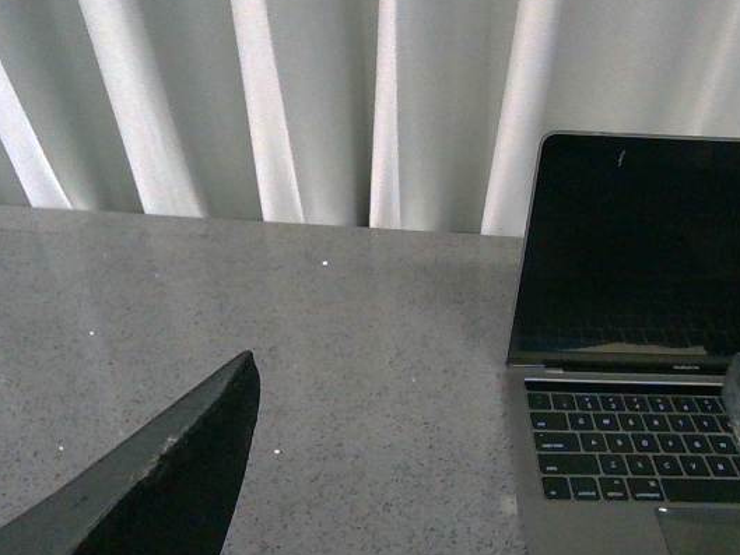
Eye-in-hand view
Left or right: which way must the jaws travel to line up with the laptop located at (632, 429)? right
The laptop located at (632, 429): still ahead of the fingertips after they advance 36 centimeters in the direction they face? nope
